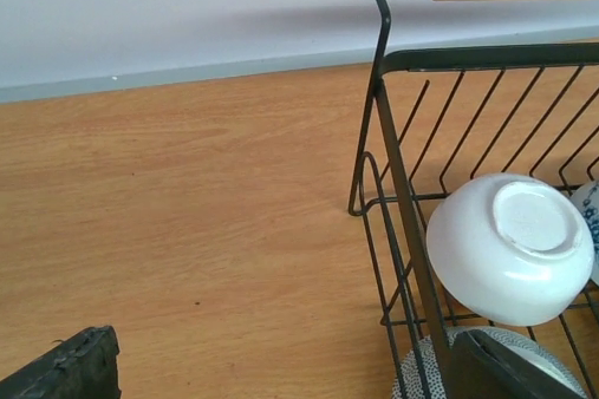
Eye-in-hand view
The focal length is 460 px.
To shove the white bowl at pixel 510,244 toward the middle of the image, which side of it do you press on, right or left?
Right.
After turning this image 90 degrees to the left, is the white bowl at pixel 510,244 in the bottom or top half?
Top.
